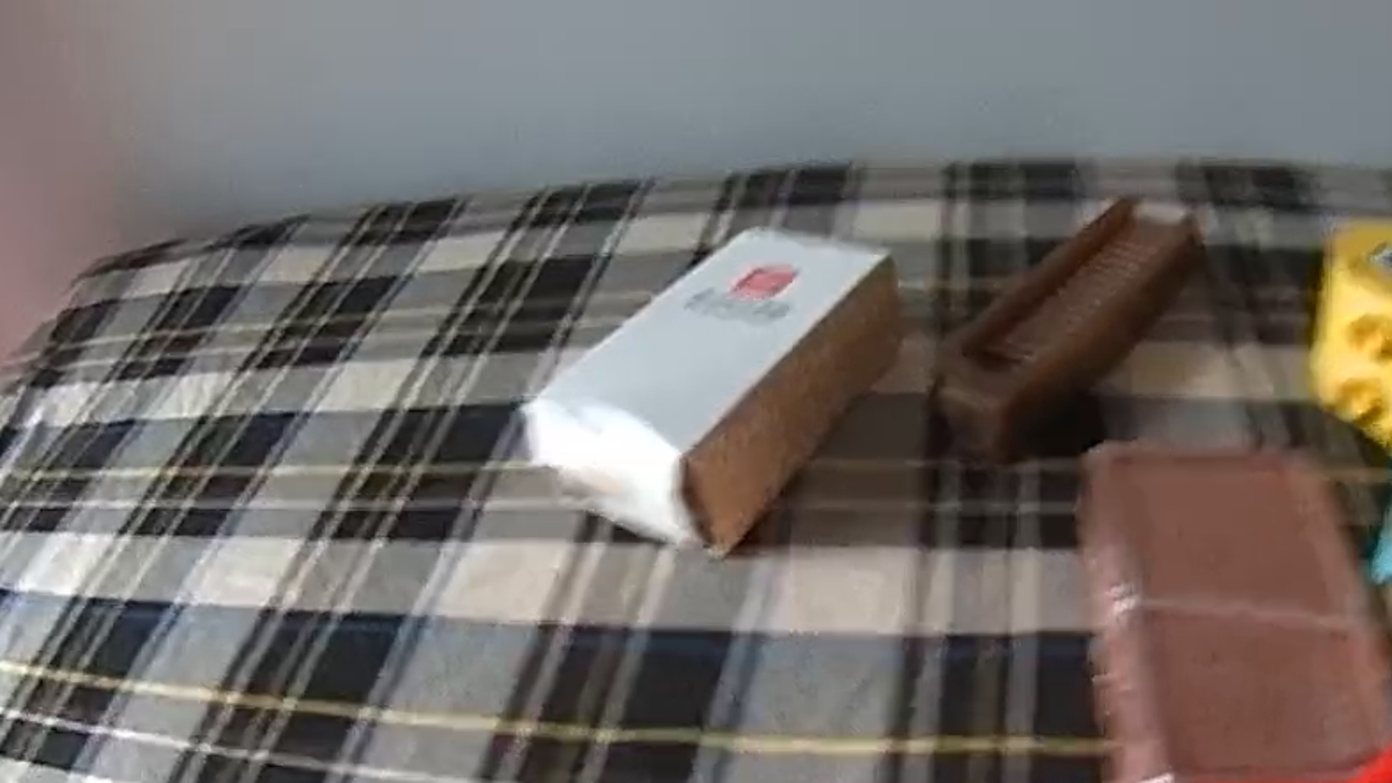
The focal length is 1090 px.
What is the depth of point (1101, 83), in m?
0.309
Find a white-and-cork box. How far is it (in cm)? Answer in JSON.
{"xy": [720, 384], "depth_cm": 20.3}
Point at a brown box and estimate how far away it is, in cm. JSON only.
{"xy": [1233, 667], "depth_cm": 14.9}
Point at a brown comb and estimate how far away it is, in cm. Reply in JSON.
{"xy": [1065, 349], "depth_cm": 22.2}
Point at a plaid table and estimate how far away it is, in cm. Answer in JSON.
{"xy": [614, 737], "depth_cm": 17.6}
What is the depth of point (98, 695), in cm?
19.4
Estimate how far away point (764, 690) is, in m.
0.180
